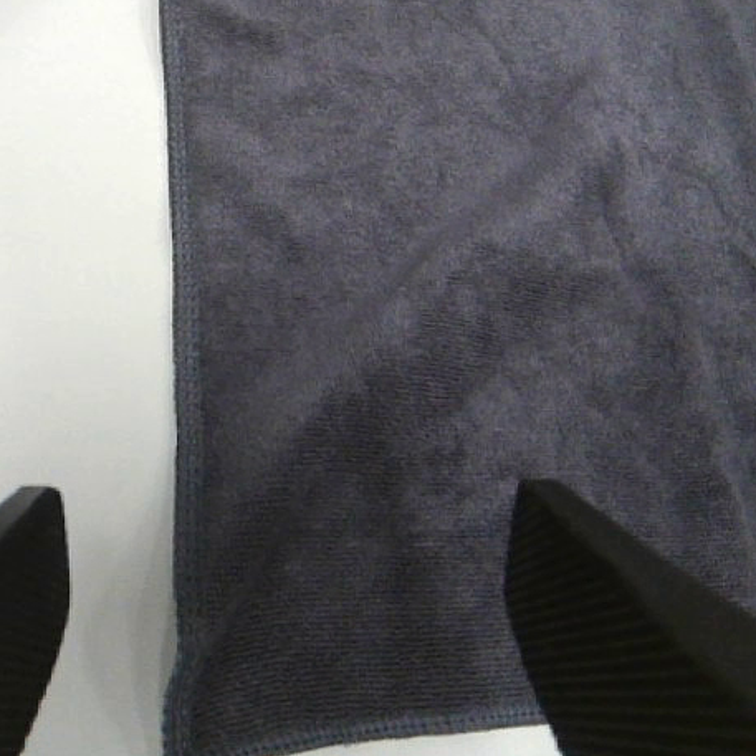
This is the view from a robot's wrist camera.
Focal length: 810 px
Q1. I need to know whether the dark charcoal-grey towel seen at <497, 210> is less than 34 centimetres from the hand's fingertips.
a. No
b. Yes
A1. b

